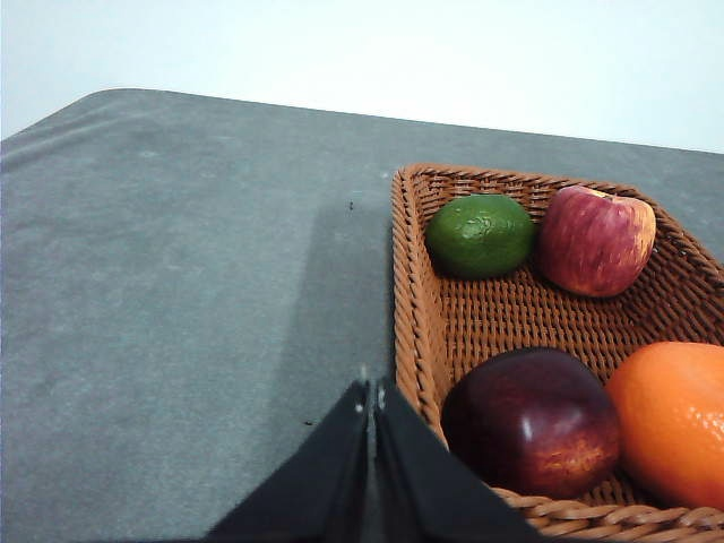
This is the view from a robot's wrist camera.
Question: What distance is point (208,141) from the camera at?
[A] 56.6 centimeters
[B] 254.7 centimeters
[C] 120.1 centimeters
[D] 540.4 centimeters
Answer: [A]

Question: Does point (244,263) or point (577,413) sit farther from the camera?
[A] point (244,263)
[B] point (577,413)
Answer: [A]

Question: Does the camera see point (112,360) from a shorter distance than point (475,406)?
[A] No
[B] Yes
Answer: [A]

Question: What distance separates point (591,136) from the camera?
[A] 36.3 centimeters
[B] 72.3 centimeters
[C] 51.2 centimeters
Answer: [B]

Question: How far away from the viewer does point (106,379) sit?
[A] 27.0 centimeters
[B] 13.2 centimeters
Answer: [A]

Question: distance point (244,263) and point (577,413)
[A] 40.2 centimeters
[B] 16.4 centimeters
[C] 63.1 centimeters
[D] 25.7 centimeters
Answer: [D]

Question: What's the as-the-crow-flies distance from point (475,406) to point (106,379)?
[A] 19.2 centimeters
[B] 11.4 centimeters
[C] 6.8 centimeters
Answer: [A]

